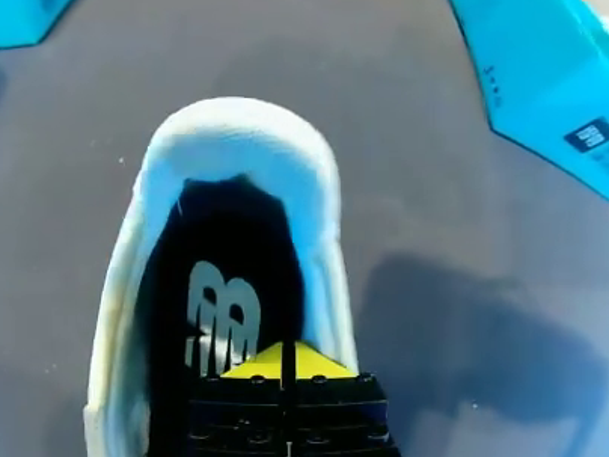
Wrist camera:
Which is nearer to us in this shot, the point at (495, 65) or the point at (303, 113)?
It's the point at (303, 113).
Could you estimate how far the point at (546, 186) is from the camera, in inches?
That's 10.8 inches.
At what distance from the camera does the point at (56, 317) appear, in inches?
I'd say 5.2 inches.
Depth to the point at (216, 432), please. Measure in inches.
It's 2.5 inches away.
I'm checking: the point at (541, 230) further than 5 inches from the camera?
yes
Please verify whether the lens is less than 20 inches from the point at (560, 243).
yes
